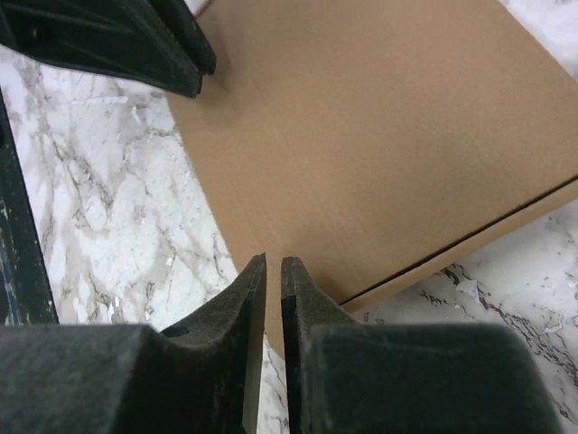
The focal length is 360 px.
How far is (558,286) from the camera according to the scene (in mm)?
143

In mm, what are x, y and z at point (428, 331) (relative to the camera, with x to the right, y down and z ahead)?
(13, 11, 34)

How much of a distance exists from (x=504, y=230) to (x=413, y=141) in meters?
0.048

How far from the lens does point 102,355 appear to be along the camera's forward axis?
32 mm

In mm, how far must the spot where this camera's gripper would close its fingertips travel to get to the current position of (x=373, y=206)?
48

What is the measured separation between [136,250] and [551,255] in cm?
26.3

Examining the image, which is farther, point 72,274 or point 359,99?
point 72,274

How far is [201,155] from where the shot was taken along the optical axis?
0.202m

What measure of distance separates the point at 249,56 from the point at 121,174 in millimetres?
165

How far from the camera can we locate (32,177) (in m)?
0.372

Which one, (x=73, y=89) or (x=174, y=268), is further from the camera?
(x=73, y=89)

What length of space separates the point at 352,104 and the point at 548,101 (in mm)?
73

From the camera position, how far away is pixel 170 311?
252 millimetres

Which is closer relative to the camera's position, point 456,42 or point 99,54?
point 456,42

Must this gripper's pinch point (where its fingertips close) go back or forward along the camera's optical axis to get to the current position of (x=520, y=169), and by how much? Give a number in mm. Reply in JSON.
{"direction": "back", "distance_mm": 23}

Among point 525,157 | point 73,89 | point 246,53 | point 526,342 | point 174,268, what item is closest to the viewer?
point 525,157

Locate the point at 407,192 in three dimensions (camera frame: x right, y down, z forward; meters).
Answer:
(0.048, -0.011, 0.145)

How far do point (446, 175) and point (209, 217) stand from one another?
15.6 centimetres

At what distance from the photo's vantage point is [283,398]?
0.660 ft

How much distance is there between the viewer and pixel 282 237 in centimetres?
17.3

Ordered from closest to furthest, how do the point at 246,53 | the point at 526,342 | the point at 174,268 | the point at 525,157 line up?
the point at 525,157
the point at 526,342
the point at 246,53
the point at 174,268

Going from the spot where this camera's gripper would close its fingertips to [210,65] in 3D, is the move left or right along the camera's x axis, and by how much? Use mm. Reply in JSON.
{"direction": "left", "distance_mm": 35}

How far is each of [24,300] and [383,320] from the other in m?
0.365

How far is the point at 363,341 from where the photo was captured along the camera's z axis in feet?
0.109

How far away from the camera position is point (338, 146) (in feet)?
0.532

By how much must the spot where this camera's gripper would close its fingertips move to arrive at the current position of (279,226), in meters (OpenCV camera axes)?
(0.001, -0.014, 0.025)

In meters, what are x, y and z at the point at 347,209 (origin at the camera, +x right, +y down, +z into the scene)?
(0.025, -0.004, 0.158)
